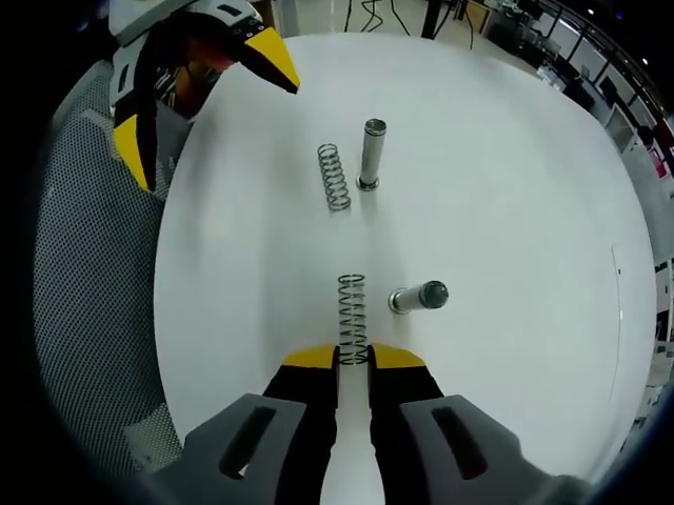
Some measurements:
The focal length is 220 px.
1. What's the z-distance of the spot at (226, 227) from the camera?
~151 mm
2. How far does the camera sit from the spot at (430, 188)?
~160 mm
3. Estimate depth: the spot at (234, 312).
~133 mm
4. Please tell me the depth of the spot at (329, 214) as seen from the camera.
~153 mm
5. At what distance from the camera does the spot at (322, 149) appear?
~170 mm
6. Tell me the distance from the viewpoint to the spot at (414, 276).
~141 mm
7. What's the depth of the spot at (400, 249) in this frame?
~146 mm
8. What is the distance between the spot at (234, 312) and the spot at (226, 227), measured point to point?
~64 mm
